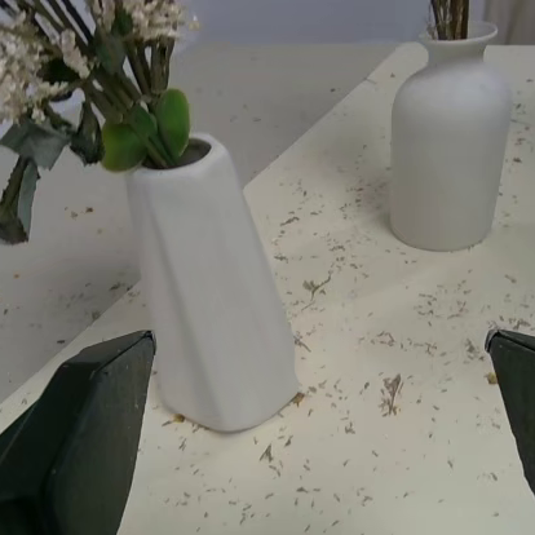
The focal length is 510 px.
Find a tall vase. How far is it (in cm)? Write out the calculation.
Location: (454, 106)
Edges: (449, 250), (453, 41)
Size in the image = √((453 - 449)² + (250 - 41)²) = 209 px
Physical size ≈ 13.4 cm
Distance = focal length × physical size / size in the image = 510 × 13.4 / 209 = 32.7 cm
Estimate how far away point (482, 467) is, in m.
0.24
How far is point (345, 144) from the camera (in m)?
0.52
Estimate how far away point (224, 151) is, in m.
0.20
